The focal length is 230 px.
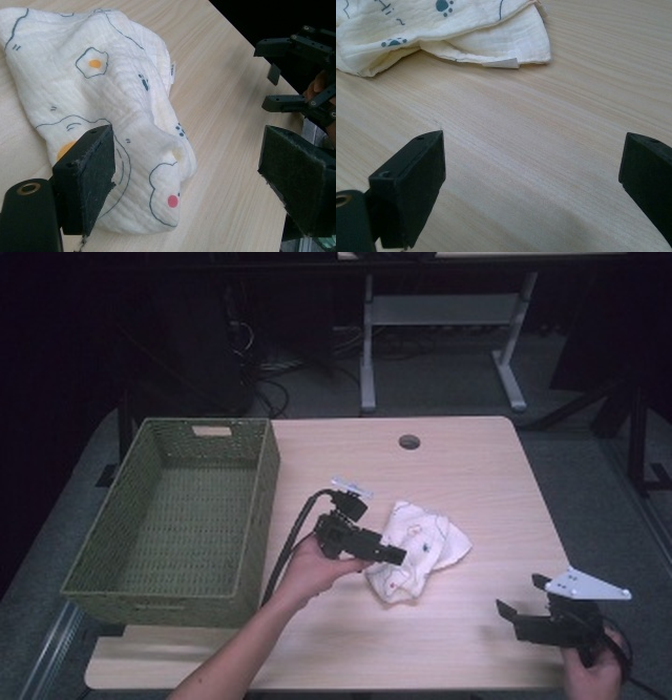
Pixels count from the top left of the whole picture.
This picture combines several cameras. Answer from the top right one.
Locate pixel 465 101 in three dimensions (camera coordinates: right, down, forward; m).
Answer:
(-0.029, -0.019, 0.174)

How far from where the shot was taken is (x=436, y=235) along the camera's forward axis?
4.71 inches

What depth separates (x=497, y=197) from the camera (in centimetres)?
13.1

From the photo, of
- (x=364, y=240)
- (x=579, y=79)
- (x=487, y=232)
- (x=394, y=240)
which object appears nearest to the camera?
(x=364, y=240)

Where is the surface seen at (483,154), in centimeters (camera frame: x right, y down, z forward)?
(-1.3, 1.9, 14.7)

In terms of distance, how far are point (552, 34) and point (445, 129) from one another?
0.481 ft

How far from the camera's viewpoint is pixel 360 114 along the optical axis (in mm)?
166

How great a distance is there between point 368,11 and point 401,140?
0.10 metres

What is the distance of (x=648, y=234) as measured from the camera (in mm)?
119

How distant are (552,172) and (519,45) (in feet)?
0.37

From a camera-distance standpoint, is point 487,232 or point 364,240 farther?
point 487,232

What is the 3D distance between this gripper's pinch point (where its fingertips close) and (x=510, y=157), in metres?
0.04

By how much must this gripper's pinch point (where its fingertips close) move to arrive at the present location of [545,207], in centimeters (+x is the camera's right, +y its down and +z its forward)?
(1.2, 3.8, 1.6)

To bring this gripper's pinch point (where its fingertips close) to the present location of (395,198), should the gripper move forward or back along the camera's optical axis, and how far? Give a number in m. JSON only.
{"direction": "back", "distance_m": 0.049}

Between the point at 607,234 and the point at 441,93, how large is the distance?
14.5 centimetres

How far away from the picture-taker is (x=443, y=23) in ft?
0.60

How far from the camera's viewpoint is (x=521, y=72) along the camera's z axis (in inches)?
7.58

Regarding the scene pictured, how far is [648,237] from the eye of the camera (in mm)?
119

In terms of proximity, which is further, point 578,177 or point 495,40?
point 495,40

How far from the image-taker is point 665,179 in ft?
0.23

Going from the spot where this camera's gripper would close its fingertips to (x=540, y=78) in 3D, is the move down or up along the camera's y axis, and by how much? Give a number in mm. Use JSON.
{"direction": "up", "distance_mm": 48}

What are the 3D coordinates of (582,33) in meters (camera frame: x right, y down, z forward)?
(0.080, -0.095, 0.229)

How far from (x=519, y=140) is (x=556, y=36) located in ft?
0.42

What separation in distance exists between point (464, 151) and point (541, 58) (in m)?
0.10

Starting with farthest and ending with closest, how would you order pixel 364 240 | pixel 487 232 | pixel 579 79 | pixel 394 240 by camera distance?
pixel 579 79
pixel 487 232
pixel 394 240
pixel 364 240

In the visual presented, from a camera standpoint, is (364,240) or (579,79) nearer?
(364,240)

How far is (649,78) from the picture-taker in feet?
0.63
